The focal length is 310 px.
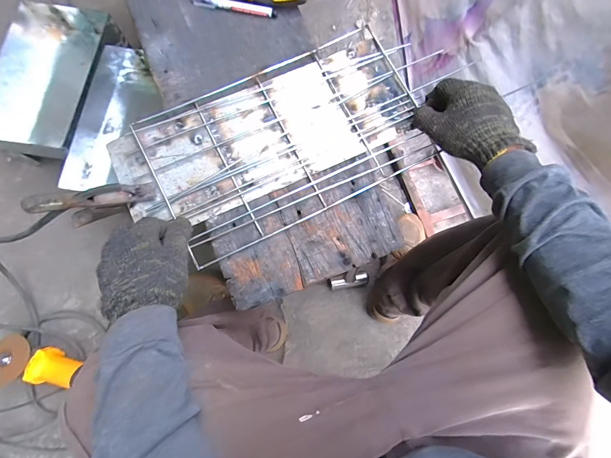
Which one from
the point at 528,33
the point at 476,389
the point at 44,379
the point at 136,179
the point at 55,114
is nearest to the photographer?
the point at 476,389

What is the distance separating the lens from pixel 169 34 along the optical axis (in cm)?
47.0

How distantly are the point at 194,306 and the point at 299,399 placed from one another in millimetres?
480

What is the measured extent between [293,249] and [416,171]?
0.59 m

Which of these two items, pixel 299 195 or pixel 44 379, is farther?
pixel 44 379

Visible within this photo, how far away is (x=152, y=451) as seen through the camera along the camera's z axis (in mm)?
247

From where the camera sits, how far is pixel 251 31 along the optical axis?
47.8cm

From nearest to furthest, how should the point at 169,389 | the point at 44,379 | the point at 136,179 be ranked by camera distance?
the point at 169,389 → the point at 136,179 → the point at 44,379

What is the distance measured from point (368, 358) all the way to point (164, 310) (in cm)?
60.7

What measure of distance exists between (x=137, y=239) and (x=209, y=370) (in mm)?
159

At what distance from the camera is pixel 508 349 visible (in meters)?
0.34

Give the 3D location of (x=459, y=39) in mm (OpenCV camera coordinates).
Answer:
(336, -414, 678)

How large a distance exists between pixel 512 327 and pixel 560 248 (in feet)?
0.34

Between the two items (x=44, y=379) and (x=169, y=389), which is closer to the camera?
(x=169, y=389)

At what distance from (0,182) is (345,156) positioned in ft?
3.16

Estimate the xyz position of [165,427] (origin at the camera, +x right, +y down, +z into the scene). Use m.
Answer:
(-0.114, 0.162, 0.253)

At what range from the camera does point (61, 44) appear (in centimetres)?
81.7

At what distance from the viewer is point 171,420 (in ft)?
0.85

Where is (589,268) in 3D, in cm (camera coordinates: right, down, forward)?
(25.5, 3.5, 27.8)

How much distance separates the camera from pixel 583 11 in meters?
0.53

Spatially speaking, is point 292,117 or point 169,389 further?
point 292,117

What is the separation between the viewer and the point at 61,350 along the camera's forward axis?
0.74 metres

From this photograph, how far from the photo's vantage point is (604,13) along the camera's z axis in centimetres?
50.6
